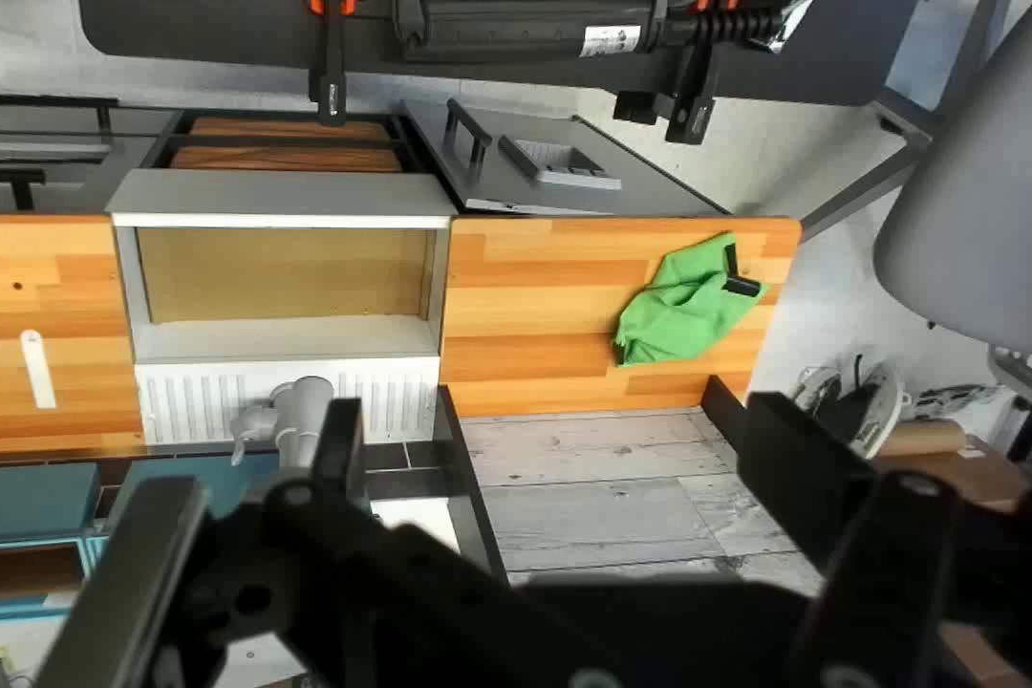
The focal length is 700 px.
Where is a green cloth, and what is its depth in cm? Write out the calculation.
Position in the image: (686, 311)
Edge pixels: (617, 359), (725, 271)
Apparent span = √((725 − 617)² + (359 − 271)²) = 139 px
Real span ≈ 15.2 cm
Distance = focal length × real span / apparent span = 700 × 15.2 / 139 = 76.5 cm
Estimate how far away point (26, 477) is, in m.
0.782
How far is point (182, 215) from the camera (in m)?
0.710
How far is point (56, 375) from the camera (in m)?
0.748
